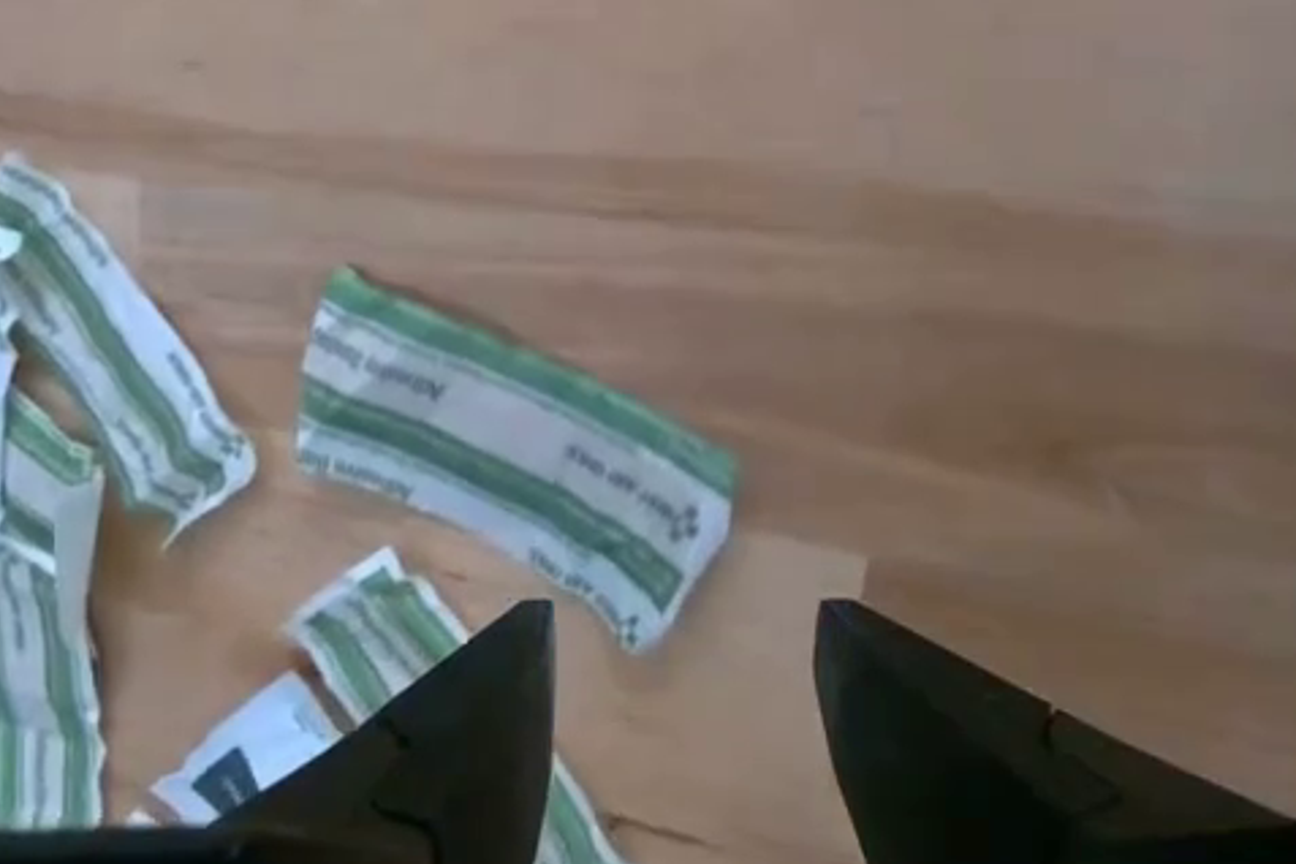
Prompt: Say the depth of the green-striped strip packet seen at (449, 422). [inches]
Response: 6.0 inches.

Prompt: How long is the green-striped strip packet seen at (449, 422) in actual size? [inches]
Response: 3.2 inches.

